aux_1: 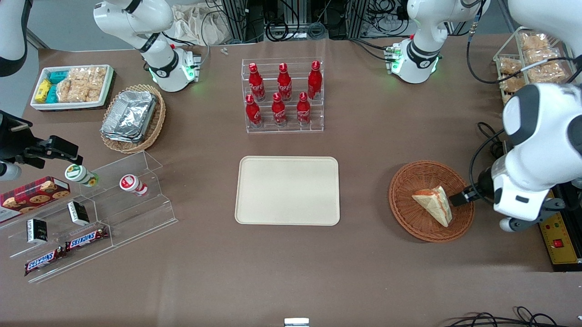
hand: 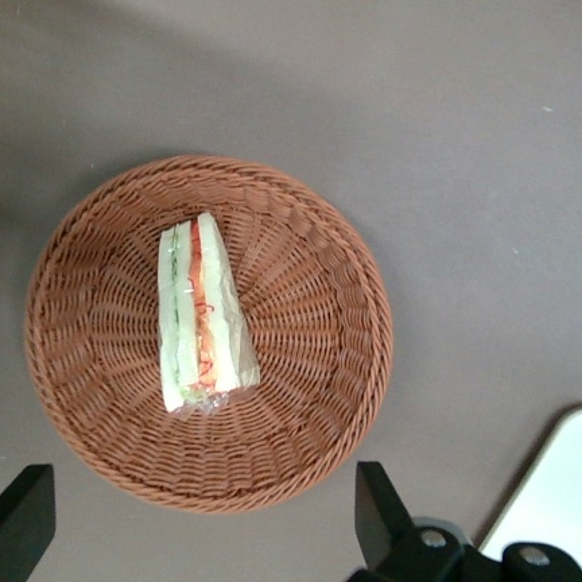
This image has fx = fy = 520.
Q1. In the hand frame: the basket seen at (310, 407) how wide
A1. 290 mm

